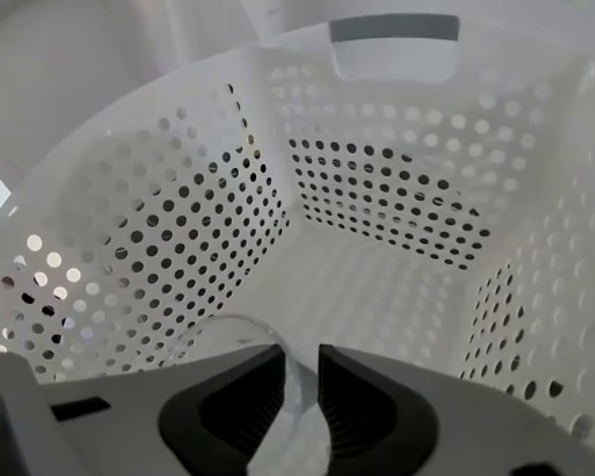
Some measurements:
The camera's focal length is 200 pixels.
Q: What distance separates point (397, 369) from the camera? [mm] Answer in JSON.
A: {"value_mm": 67}
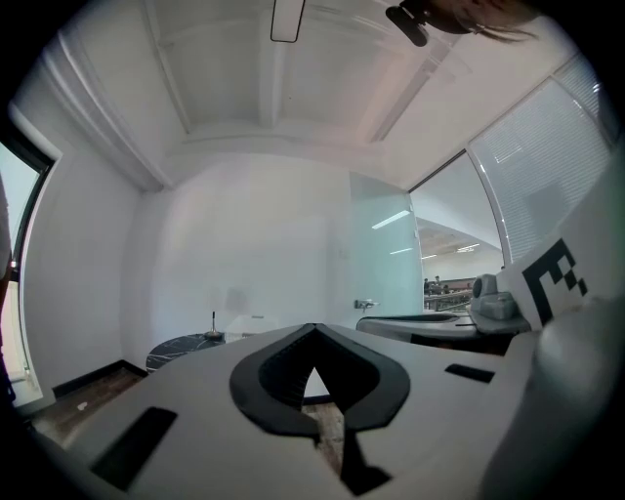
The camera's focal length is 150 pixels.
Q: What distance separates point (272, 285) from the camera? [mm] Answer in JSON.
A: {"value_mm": 1157}
